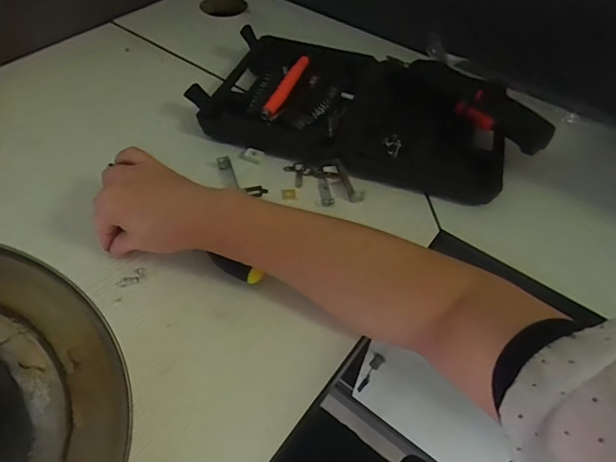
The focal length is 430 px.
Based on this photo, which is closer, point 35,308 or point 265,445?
point 35,308

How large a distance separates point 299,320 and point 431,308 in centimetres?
10.8

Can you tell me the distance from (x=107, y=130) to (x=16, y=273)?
0.38m

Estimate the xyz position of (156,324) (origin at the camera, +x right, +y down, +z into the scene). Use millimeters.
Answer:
(-125, 77, 352)

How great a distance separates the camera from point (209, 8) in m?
0.72

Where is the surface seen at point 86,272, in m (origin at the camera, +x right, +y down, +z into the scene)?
(-0.196, 0.037, 0.377)

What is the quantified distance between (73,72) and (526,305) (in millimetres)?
624

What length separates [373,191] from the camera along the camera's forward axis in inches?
17.69

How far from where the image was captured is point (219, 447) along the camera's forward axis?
30.0 centimetres

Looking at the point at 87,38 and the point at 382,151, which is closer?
the point at 382,151

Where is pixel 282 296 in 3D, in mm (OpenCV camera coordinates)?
(-22, 56, 366)

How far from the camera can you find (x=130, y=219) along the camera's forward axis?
0.33 meters

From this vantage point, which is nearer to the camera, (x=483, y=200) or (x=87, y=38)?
(x=483, y=200)

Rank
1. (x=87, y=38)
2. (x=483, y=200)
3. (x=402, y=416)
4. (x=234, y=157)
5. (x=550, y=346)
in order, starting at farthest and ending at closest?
(x=402, y=416)
(x=87, y=38)
(x=234, y=157)
(x=483, y=200)
(x=550, y=346)

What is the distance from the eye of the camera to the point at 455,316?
1.003 ft

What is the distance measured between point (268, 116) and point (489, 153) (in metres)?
0.25

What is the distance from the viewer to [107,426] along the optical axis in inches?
7.09

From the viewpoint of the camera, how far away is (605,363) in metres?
0.21

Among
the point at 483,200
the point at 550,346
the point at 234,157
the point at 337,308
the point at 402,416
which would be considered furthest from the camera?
the point at 402,416

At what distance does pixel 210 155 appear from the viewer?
0.48 metres

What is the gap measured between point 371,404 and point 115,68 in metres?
0.81

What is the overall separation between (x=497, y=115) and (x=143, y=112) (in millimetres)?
415

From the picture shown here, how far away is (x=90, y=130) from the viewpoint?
51.6 cm
